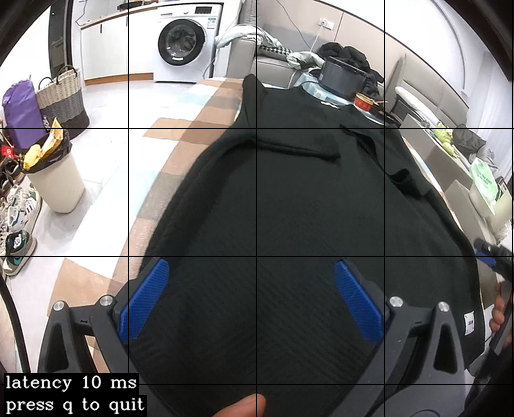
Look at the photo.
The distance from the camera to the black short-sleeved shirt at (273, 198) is 8 inches.
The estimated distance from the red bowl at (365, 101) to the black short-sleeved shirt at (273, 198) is 44 inches.
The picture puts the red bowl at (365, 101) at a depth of 36 inches.
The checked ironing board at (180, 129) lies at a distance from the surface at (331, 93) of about 41 inches.
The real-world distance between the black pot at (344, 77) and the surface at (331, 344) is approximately 49 inches.
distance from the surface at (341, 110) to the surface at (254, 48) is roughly 46 inches
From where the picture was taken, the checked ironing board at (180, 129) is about 11 inches away.
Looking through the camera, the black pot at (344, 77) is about 35 inches away.
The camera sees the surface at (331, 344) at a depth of 5 inches.
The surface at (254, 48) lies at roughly 46 inches from the camera.
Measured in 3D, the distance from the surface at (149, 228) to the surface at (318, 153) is 9 inches.
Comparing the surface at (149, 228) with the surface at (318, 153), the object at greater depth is the surface at (318, 153).
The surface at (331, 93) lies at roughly 38 inches from the camera.
